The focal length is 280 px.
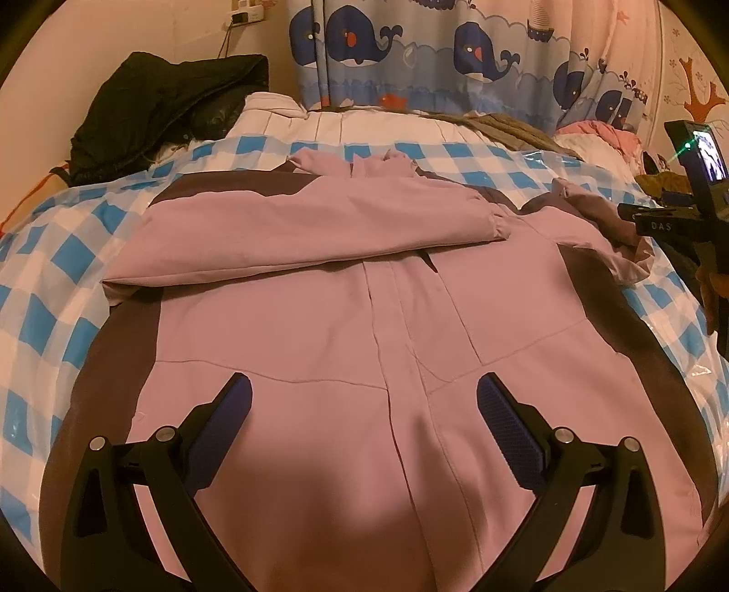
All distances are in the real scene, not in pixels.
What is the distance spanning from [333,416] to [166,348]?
143 millimetres

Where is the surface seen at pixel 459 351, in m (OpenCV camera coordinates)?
(0.069, 0.037, 0.189)

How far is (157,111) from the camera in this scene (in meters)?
0.42

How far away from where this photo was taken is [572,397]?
15.9 cm

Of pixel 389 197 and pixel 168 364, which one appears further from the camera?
pixel 389 197

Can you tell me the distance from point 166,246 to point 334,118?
0.57 metres

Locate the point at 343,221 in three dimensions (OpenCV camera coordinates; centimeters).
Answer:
(-1.9, -7.4, 26.2)

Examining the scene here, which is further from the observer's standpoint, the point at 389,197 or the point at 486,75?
the point at 486,75

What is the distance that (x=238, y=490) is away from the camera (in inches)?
4.57

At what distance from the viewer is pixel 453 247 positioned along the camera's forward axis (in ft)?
0.87

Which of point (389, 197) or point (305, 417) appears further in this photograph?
point (389, 197)

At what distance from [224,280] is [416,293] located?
165mm

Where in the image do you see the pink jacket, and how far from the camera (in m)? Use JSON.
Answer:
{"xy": [319, 318], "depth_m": 0.205}

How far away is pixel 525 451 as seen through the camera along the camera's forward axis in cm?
6.8

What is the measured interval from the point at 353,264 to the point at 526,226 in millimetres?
214

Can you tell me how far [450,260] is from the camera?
25.3 centimetres

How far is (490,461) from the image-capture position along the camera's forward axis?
0.422 ft

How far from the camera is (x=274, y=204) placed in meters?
0.26
